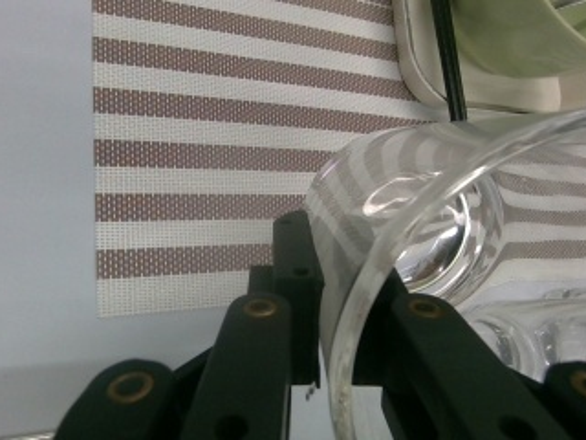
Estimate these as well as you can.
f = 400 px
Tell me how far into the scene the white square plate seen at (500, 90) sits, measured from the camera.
0.255 metres
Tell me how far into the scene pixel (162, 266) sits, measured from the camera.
0.161 metres
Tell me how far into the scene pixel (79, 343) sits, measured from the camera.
0.145 metres
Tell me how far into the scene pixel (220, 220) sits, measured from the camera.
0.174 metres
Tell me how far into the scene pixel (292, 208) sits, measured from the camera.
0.188 metres
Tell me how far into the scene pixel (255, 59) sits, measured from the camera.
0.193 metres
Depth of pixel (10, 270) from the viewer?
0.140 metres
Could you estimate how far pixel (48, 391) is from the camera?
0.139 metres
